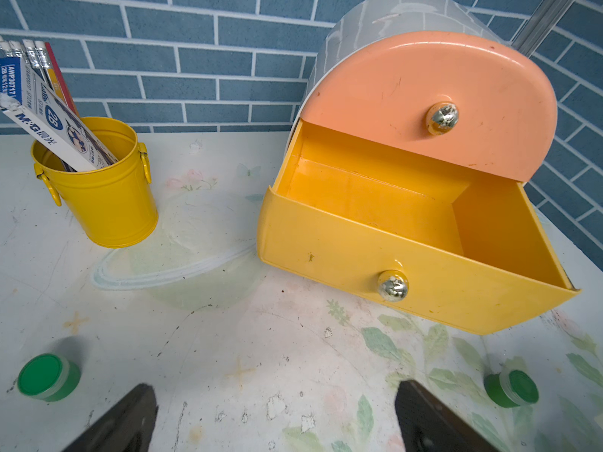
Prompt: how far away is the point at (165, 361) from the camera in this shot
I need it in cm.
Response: About 24.6 centimeters

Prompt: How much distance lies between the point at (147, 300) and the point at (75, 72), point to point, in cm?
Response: About 35.4 centimeters

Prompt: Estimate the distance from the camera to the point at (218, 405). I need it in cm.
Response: About 23.7 centimeters

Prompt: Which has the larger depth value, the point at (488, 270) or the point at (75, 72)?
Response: The point at (75, 72)

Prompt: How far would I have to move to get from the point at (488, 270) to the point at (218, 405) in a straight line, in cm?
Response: About 25.6 centimeters

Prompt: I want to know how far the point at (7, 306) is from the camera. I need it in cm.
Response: About 23.6 centimeters

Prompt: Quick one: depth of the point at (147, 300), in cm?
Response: About 27.9 centimeters

